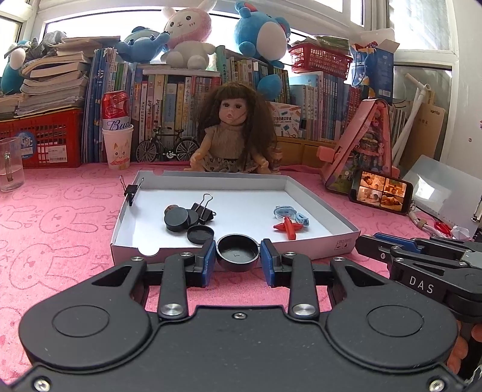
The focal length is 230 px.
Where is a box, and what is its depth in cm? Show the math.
Position in the image: (286, 116)
Edges: (281, 136), (284, 103)
Size in pixels = sqrt((284 - 281)^2 + (136 - 103)^2) = 33 px
Real size: about 9.7 cm
Depth = focal length * real size / size in pixels = 230 * 9.7 / 33 = 67.6 cm
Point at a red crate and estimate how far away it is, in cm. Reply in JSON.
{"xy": [308, 57], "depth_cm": 61.2}
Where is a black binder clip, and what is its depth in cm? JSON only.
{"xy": [129, 191], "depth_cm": 29.0}
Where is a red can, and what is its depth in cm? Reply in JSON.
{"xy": [114, 104], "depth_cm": 40.6}
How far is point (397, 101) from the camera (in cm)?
70.1
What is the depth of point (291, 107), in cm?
61.6
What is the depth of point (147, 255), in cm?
19.1
